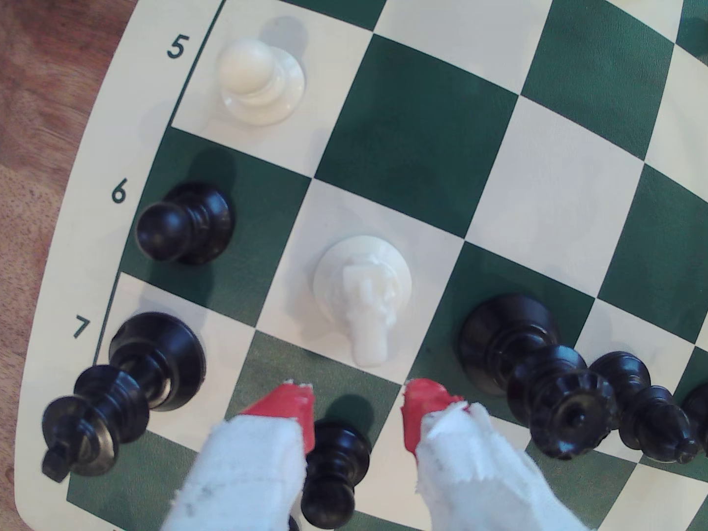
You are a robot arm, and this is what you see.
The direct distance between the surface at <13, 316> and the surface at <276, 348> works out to 7 centimeters.
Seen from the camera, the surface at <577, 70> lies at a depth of 13 centimeters.
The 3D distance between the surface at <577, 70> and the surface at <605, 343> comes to 7 centimeters.
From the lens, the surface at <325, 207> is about 14 centimeters away.
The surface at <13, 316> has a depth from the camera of 14 centimeters.
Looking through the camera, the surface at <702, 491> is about 15 centimeters away.
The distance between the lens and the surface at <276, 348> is 14 centimeters.
